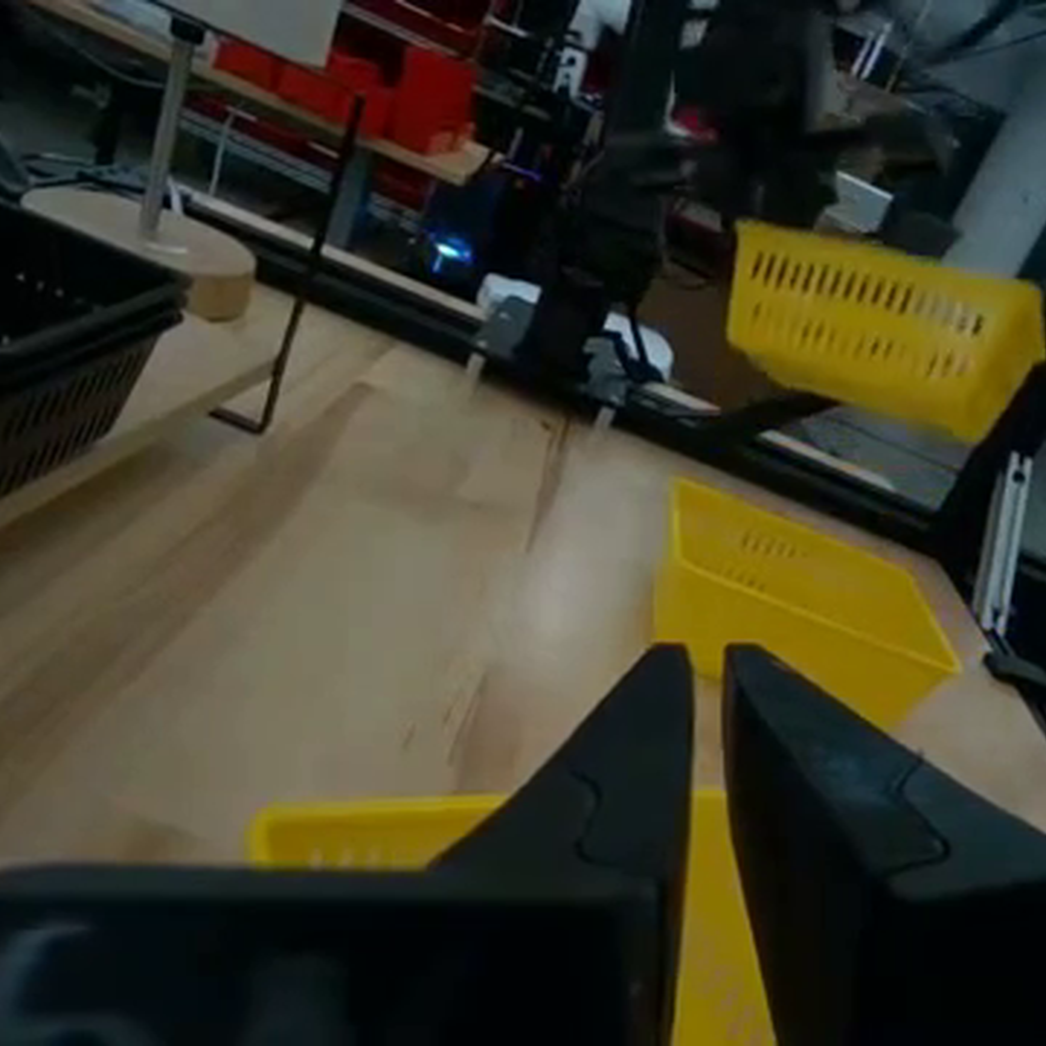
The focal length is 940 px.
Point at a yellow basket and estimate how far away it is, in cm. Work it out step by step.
Location: (890, 332)
Endpoints: (733, 297), (1030, 369)
Size in the image = sqrt((1030 - 733)**2 + (369 - 297)**2) = 306 px
Real size ~ 15.3 cm
Distance from the camera = focal length * real size / size in the image = 940 * 15.3 / 306 = 47.0 cm
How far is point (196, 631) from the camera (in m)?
0.353
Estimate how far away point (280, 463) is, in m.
0.493
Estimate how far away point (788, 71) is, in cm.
45.8
